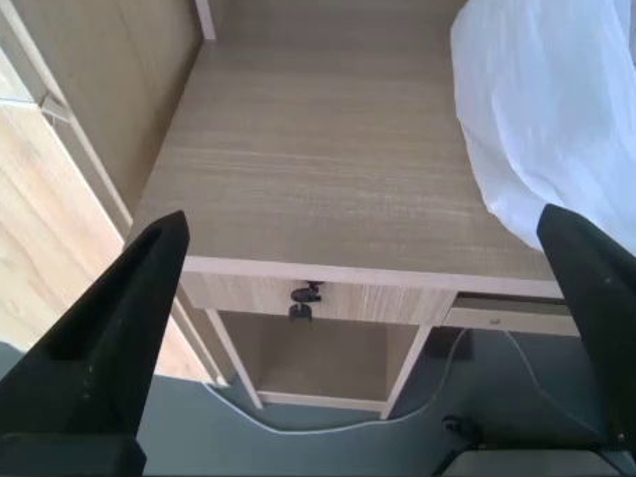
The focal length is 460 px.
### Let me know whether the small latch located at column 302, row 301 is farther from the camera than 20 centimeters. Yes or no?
yes

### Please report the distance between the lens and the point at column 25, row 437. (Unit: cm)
6.6 centimeters

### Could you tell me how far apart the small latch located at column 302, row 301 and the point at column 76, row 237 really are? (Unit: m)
0.277 meters

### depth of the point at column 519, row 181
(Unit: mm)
396 millimeters

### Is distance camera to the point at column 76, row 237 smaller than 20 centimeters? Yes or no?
no

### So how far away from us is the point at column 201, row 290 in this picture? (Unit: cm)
49.3 centimeters

